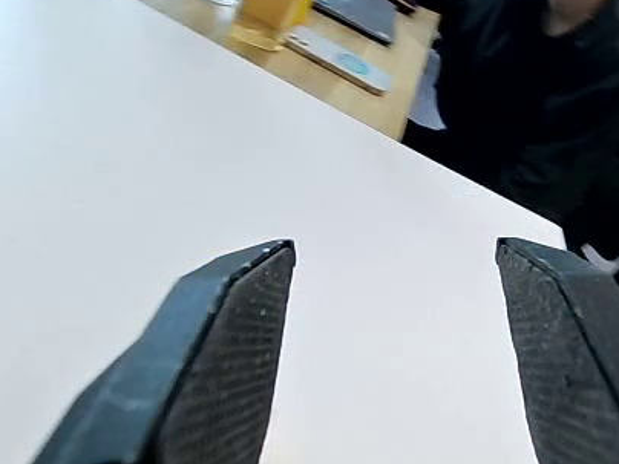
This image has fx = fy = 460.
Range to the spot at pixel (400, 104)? 631 millimeters
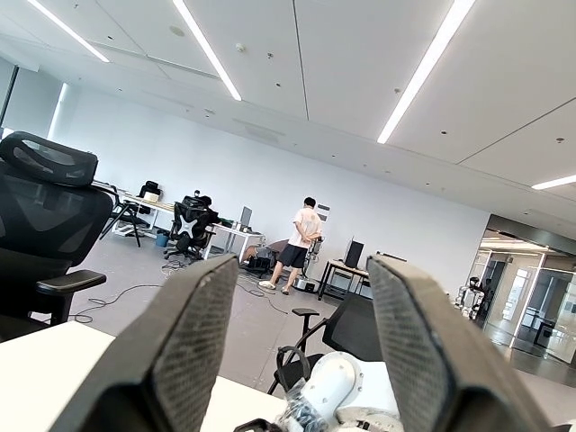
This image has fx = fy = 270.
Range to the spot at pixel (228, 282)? 86 millimeters
